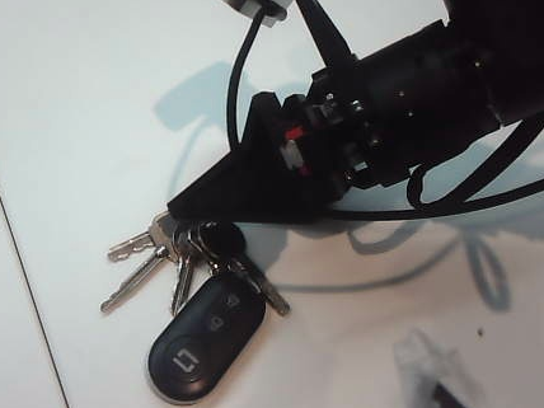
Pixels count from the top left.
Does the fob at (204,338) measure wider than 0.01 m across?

yes

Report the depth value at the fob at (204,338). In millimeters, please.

273 mm

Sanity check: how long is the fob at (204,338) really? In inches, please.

2.6 in

